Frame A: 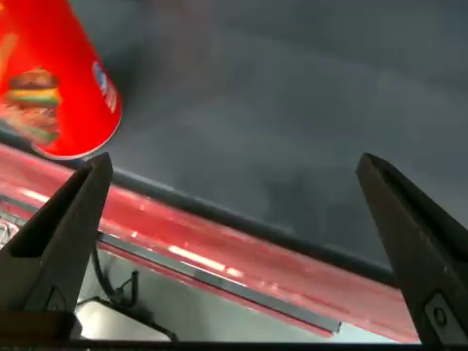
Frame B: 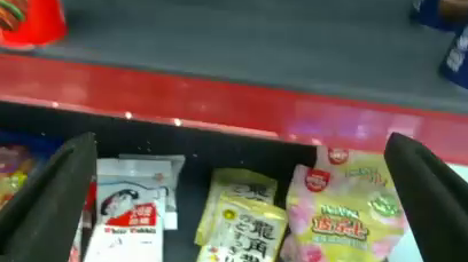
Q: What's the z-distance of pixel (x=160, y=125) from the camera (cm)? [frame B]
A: 76.9 cm
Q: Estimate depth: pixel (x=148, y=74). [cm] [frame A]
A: 22.8 cm
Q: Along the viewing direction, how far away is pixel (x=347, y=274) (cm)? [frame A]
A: 18.7 cm
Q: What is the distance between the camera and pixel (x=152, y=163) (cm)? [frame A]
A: 20.2 cm
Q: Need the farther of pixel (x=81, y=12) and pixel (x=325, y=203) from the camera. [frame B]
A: pixel (x=325, y=203)
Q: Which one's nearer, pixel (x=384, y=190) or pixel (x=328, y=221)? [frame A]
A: pixel (x=384, y=190)
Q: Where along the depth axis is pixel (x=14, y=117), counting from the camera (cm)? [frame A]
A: 15.6 cm
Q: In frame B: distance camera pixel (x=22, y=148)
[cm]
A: 77.0 cm
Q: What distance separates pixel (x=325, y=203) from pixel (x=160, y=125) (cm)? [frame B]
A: 37.0 cm
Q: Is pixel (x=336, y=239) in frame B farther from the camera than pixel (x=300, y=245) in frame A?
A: yes
